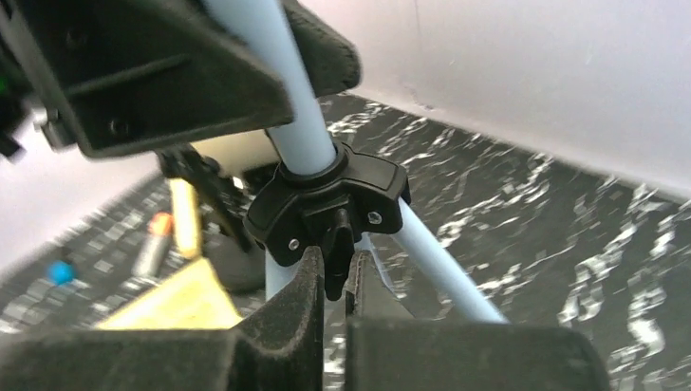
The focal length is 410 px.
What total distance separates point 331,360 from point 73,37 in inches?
14.71

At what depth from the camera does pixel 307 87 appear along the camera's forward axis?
0.13m

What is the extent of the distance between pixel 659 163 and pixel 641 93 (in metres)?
0.09

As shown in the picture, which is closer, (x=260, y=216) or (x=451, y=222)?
(x=260, y=216)

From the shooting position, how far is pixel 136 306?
56.1 centimetres

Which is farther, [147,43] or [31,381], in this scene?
[147,43]

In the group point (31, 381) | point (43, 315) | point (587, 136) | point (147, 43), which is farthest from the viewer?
point (43, 315)

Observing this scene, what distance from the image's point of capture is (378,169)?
0.15 meters

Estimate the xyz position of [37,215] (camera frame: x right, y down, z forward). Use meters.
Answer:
(-0.530, 0.036, 0.724)

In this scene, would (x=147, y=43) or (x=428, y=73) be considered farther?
(x=428, y=73)

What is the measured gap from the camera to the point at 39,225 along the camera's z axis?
2.396 feet

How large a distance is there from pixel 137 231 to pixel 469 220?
530mm

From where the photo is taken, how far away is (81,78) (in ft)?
0.43

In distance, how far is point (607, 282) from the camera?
393 millimetres

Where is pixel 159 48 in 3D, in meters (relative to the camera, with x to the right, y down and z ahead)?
(-0.051, -0.040, 0.116)

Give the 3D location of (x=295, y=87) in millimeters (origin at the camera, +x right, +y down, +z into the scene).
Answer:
(-15, -33, 127)

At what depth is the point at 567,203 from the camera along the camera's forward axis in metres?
0.48

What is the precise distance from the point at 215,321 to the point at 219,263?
0.273 feet

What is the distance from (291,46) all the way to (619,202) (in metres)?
0.47

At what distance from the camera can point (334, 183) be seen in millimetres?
146

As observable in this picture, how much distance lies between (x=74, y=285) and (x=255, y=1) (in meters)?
0.68

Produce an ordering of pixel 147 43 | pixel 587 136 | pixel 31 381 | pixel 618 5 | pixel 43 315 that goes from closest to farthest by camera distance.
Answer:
1. pixel 31 381
2. pixel 147 43
3. pixel 618 5
4. pixel 587 136
5. pixel 43 315

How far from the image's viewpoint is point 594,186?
0.48 meters
